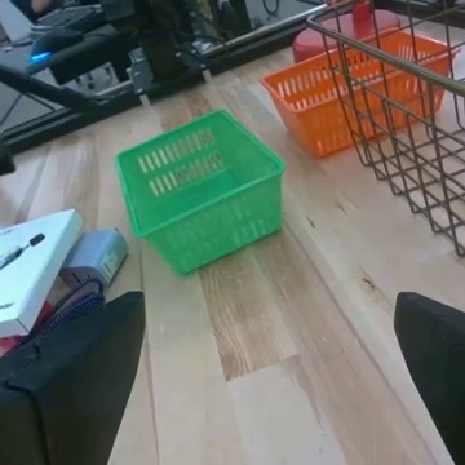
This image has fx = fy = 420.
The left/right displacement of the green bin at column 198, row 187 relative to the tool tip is 0.04 m left.
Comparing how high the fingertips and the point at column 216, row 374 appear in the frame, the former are higher.
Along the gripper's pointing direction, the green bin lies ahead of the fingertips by 0.31 m.
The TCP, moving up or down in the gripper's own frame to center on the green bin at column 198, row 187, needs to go 0.05 m down.
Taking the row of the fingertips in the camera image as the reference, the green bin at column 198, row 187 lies above it.
